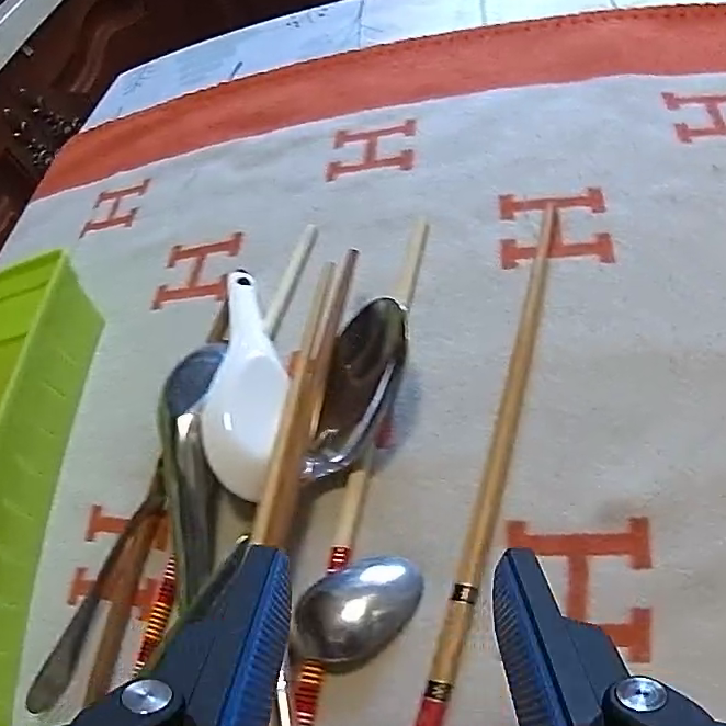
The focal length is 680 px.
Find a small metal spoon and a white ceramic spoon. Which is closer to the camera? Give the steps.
Small metal spoon: at (350, 614), depth ≈ 20.5 cm
White ceramic spoon: at (247, 392), depth ≈ 24.1 cm
Comparison: 20.5 < 24.1
Answer: small metal spoon
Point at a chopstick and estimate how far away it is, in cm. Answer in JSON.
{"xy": [460, 610], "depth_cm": 20.0}
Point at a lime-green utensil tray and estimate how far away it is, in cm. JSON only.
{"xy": [21, 382], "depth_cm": 26.5}
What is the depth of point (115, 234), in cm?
37.6
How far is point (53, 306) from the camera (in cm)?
29.0
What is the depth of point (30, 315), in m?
0.34
